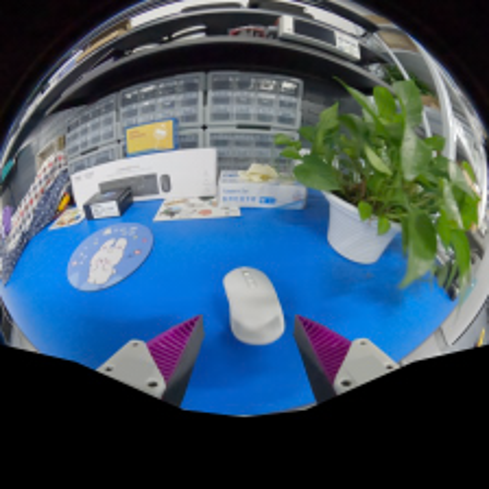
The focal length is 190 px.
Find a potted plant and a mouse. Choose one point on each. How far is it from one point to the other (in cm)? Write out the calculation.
Potted plant: pixel (378, 177), depth ≈ 20.7 cm
Mouse: pixel (256, 308), depth ≈ 21.0 cm
Difference across the image ≈ 24.1 cm
Depth difference = 21.0 - 20.7 = 0.3 cm
Distance = √(difference across the image² + depth difference²) = √(24.1² + 0.3²) = 24.1 cm
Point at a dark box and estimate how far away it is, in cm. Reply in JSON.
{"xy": [114, 201], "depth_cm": 40.1}
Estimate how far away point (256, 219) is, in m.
0.430
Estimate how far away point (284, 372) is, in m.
0.168
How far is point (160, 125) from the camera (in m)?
0.387
